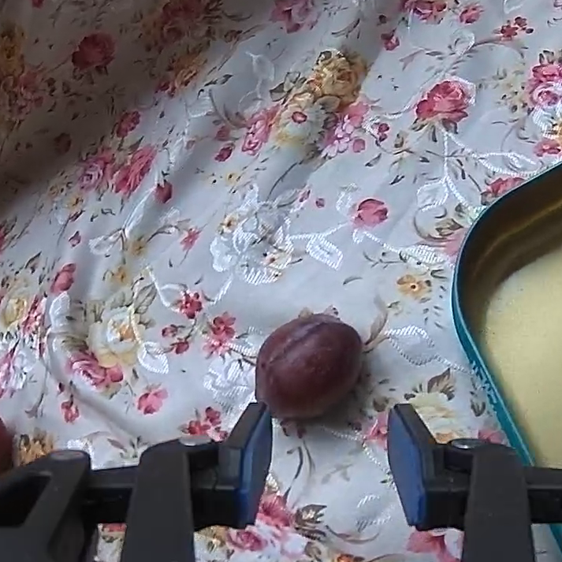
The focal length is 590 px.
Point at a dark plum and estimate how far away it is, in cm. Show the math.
Position in the image: (307, 366)
Endpoints: (255, 367), (361, 367)
Size in pixels = 361 - 255 = 106 px
True size: about 3.6 cm
Distance from the camera = focal length * true size / size in pixels = 590 * 3.6 / 106 = 20.0 cm
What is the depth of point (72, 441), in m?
0.230
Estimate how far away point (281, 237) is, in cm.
24.3
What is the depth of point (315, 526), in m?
0.190
